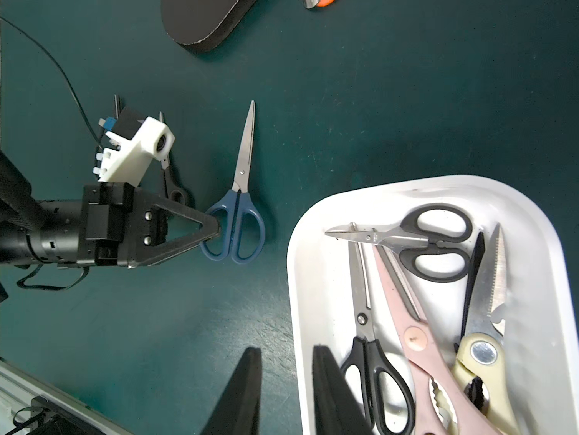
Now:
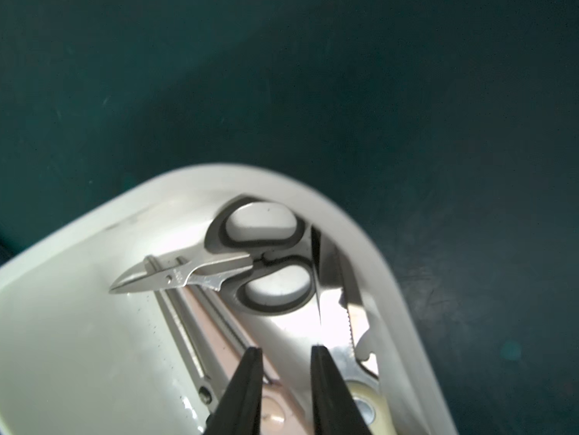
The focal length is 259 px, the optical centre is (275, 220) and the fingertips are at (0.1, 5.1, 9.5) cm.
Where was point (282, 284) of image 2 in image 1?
[441, 264]
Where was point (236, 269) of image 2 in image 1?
[414, 245]
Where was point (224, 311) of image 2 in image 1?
[398, 268]
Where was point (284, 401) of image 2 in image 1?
[429, 333]
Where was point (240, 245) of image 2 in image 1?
[424, 232]
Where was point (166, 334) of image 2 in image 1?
[345, 272]
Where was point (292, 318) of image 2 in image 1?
[441, 287]
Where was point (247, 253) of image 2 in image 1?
[427, 237]
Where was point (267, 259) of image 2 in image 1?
[438, 245]
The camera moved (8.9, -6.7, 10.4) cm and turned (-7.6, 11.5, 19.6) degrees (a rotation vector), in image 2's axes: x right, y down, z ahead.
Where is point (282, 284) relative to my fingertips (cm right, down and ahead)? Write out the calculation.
Same point in image 1: (441, 264)
Lens distortion: small
With the camera's turn undone = (441, 264) rotated by (7.6, -11.5, -19.6) degrees = (375, 183)
Disparity in y = 183 − 284 = -101 px
Pixels from centre = 183 − 220 = -37 px
Depth = (focal length × move down − pixels from centre × move ahead) ÷ disparity = (259 × (-6.7) − (-37) × 10.4) ÷ (-101) = (-1735.3 − (-384.8)) ÷ (-101) = -1350.5 ÷ (-101) = 13.4 cm
Right of the camera ≈ 0.4 cm
Down from the camera ≈ 3.1 cm
Offset = (right, down, depth) − fingertips = (0.4, 3.1, 13.4) − (0.1, 5.1, 9.5) = (0.3, -2.0, 3.9) cm
If I closed now, would that point be between the fingertips? no
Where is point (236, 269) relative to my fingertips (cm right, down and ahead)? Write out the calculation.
Same point in image 1: (414, 245)
Lens distortion: small
With the camera's turn undone = (414, 245) rotated by (7.6, -11.5, -19.6) degrees = (349, 174)
Disparity in x = 349 − 236 = 113 px
Pixels from centre = 349 − 275 = 74 px
Depth = (focal length × move right − pixels from centre × move ahead) ÷ disparity = (259 × 8.9 − 74 × 10.4) ÷ 113 = (2305.1 − 769.6) ÷ 113 = 1535.5 ÷ 113 = 13.6 cm
Right of the camera ≈ -2.0 cm
Down from the camera ≈ 2.4 cm
Offset = (right, down, depth) − fingertips = (-2.0, 2.4, 13.6) − (0.1, 5.1, 9.5) = (-2.1, -2.7, 4.1) cm
If I closed now, would that point be between the fingertips? no
